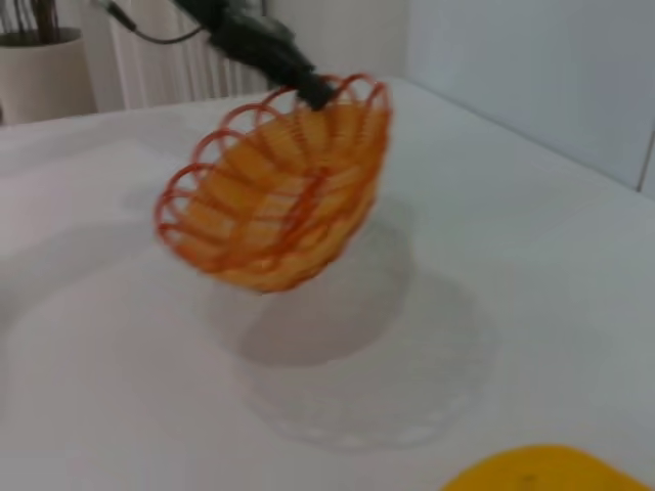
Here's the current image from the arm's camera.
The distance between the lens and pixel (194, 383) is 13.0 inches.
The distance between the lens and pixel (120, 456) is 11.4 inches.
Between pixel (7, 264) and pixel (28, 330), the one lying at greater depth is pixel (7, 264).
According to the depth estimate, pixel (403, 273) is 16.6 inches from the camera.
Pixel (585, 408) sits 12.3 inches from the camera.
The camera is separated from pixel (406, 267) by 16.8 inches.
